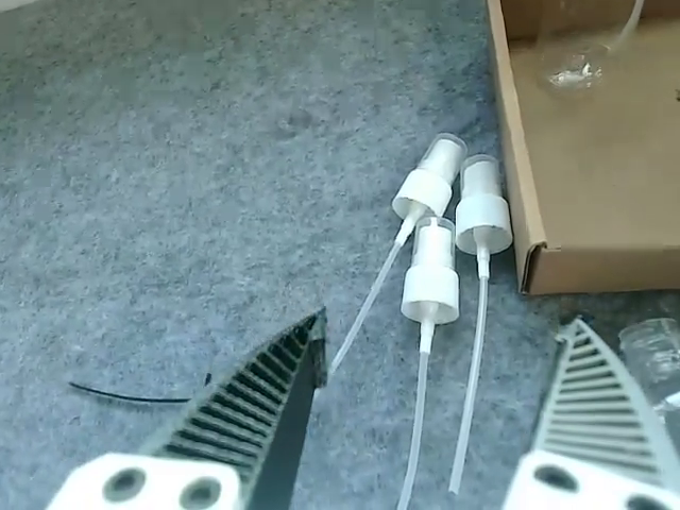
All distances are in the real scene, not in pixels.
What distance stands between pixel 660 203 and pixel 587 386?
13.8 centimetres

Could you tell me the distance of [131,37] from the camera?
35.7 cm

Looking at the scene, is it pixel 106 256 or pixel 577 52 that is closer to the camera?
pixel 577 52

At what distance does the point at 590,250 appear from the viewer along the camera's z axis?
0.507 feet

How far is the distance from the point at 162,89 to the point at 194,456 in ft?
0.958

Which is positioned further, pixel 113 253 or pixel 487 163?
pixel 113 253

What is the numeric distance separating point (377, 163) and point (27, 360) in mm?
205

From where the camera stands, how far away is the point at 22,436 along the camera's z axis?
22.5 cm

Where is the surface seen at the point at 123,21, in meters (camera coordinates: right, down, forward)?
(-0.165, -0.178, 0.369)

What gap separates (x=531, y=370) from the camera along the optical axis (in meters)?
0.183

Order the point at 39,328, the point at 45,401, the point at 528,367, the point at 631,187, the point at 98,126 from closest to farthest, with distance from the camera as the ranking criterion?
the point at 528,367, the point at 631,187, the point at 45,401, the point at 39,328, the point at 98,126

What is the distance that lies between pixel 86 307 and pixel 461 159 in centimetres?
20.4

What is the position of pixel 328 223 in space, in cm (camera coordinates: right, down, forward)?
(-0.5, -1.5, 23.7)

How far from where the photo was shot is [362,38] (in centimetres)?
29.3

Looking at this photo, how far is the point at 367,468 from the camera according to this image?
0.597ft

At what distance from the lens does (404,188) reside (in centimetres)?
21.4

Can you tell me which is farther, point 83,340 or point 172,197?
point 172,197

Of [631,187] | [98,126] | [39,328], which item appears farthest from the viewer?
[98,126]

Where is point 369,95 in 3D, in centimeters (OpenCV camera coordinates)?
(1.7, -8.9, 27.0)

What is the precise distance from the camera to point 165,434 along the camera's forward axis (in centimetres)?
8.5

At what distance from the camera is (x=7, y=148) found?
333mm

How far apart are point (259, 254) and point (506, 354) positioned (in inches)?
4.84

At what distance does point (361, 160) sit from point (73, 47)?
0.272m
